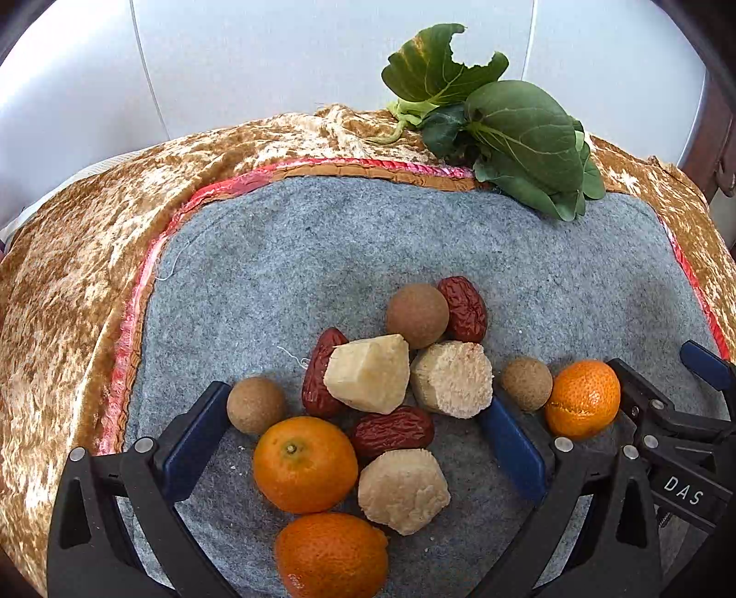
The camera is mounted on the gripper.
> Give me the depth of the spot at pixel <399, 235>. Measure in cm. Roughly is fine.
It's about 13 cm away.
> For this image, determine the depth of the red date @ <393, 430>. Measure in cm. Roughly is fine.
Its depth is about 8 cm.
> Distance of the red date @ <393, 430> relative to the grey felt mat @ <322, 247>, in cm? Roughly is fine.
I get 8 cm.
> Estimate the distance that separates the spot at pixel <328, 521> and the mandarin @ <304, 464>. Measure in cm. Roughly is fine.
Best guess: 2 cm.
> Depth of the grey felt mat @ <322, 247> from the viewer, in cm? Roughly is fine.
The camera is 12 cm from the grey felt mat @ <322, 247>.
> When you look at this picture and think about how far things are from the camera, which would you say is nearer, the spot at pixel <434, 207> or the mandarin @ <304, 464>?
The mandarin @ <304, 464> is the nearer one.
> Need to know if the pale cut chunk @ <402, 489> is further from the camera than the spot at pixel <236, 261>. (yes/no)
no
